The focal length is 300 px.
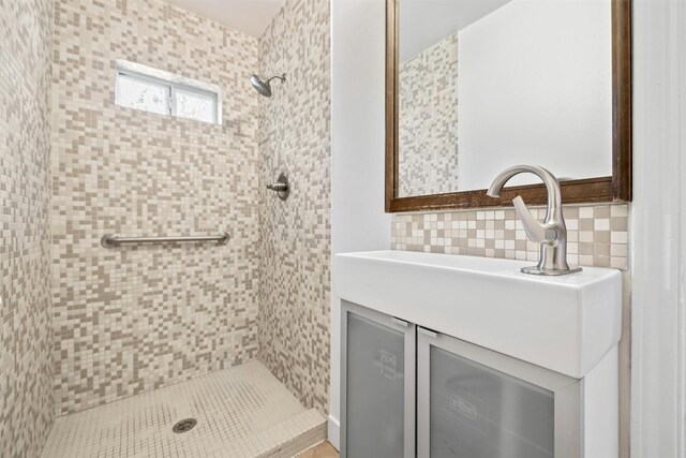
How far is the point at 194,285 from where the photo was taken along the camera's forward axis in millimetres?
1839

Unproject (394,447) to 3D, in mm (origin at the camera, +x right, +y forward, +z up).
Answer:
(150, 862, -631)

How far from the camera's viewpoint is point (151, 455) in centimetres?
125

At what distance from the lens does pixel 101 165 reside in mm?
1557

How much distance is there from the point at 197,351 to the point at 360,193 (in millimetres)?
1440

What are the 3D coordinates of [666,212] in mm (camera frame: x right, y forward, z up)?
(648, 599, 32)

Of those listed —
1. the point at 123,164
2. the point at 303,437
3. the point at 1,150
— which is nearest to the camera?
the point at 1,150

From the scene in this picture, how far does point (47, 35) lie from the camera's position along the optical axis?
4.45ft

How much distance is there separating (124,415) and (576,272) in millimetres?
1994

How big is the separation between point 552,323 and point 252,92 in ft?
6.93

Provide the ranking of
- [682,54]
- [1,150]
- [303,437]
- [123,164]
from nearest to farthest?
[682,54] < [1,150] < [303,437] < [123,164]

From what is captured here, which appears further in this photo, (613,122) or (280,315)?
(280,315)

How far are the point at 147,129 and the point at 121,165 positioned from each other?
0.25 m

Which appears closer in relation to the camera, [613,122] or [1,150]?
[613,122]

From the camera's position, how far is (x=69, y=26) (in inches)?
58.1

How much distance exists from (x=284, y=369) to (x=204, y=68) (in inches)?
74.8

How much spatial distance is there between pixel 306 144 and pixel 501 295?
1245 millimetres

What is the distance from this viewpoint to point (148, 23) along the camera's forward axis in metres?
1.68

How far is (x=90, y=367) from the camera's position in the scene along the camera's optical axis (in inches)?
61.1

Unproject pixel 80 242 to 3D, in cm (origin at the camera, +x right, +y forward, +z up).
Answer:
(-133, 151, -7)

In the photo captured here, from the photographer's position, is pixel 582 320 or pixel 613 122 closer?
pixel 582 320

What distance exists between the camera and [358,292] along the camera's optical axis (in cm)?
91

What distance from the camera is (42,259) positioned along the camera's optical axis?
4.25 feet
